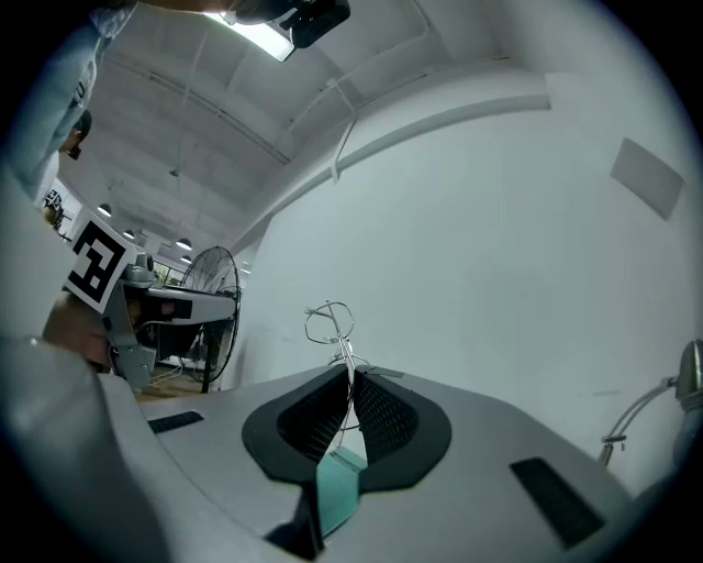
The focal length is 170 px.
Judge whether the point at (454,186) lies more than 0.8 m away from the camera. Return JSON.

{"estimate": false}

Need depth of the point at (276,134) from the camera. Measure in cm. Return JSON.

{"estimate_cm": 161.3}

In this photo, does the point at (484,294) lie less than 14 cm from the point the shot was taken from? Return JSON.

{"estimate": false}

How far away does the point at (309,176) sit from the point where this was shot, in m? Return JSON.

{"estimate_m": 1.132}

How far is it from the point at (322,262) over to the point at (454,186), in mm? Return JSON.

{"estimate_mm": 575}

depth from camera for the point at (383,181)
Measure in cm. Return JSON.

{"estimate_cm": 65.7}

